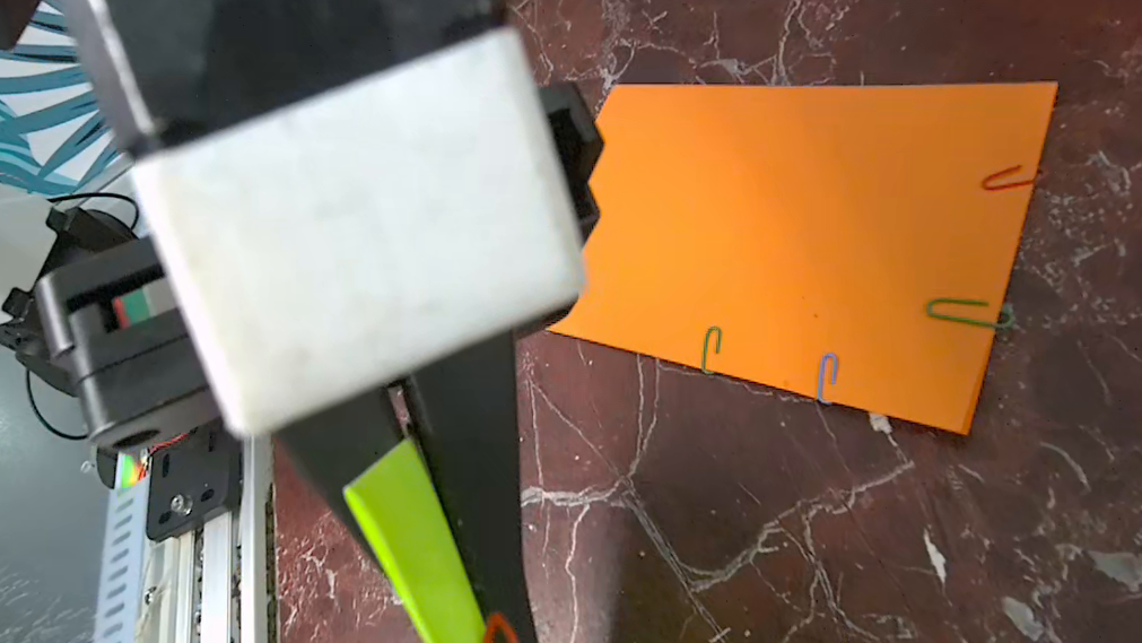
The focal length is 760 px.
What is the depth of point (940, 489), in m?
0.275
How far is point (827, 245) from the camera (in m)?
0.337
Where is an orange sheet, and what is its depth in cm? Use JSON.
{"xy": [805, 233], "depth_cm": 34.5}
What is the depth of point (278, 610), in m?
0.413
